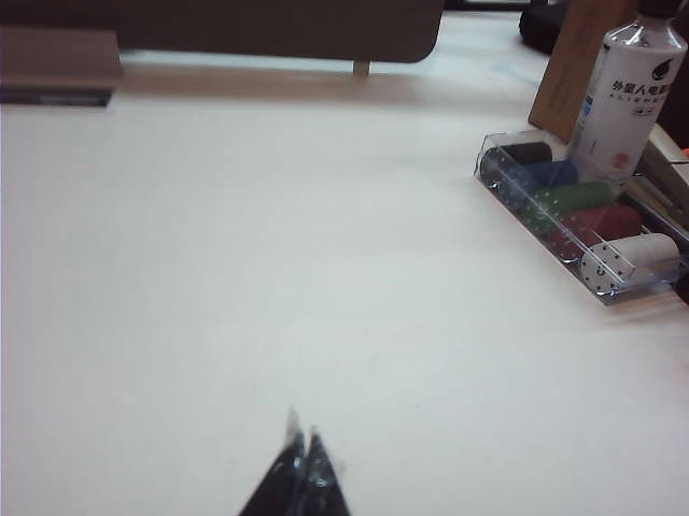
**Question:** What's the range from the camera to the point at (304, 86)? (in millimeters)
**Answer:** 676 mm

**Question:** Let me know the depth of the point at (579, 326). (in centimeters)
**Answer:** 37.1 cm

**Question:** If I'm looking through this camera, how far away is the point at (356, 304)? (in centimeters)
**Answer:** 36.6 cm

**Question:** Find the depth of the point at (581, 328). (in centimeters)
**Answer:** 36.9 cm

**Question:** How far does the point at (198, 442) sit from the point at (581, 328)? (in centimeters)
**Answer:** 27.9 cm

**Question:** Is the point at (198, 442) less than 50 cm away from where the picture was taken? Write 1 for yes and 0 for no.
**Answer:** 1

